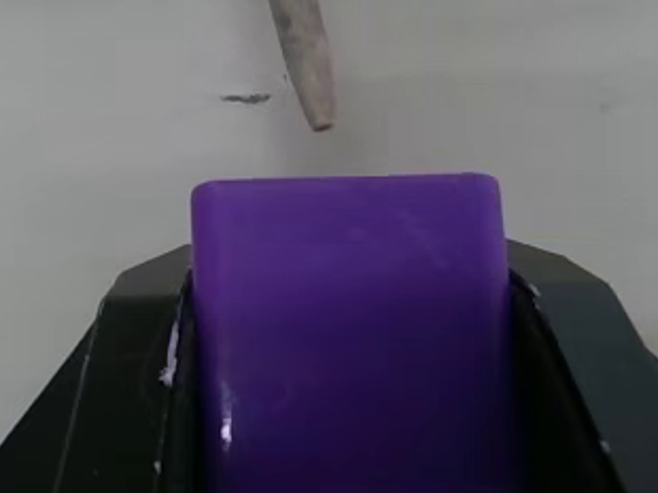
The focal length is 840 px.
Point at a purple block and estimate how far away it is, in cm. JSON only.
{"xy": [349, 294], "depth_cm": 7.5}
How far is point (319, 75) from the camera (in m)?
0.087
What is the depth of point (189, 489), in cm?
6.9
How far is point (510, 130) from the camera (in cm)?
10.8
